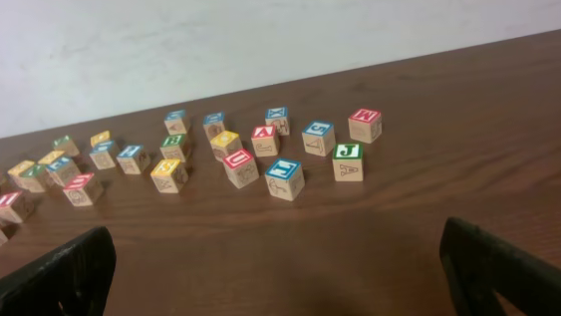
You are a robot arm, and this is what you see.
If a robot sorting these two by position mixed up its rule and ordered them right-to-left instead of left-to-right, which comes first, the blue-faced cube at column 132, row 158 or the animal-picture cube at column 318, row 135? The animal-picture cube
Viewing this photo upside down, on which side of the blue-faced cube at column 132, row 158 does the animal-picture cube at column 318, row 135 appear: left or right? Left
